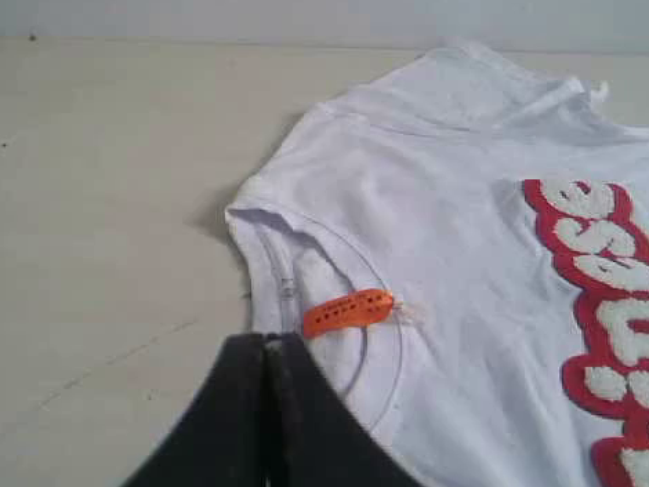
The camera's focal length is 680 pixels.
Measured at the fingertips, my distance to the collar at (281, 265) is 281 mm.
